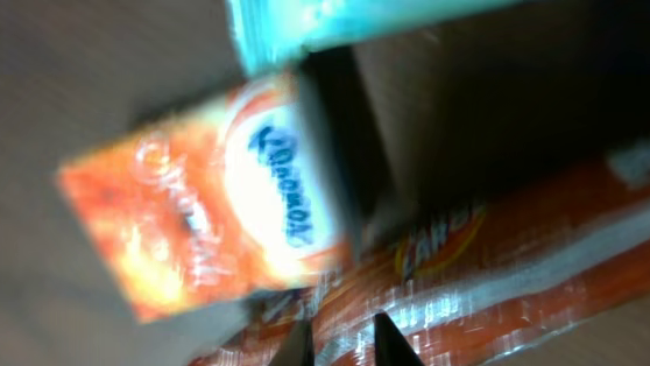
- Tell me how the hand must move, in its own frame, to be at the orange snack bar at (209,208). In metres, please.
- 0.036m left, 0.026m up and 0.027m forward
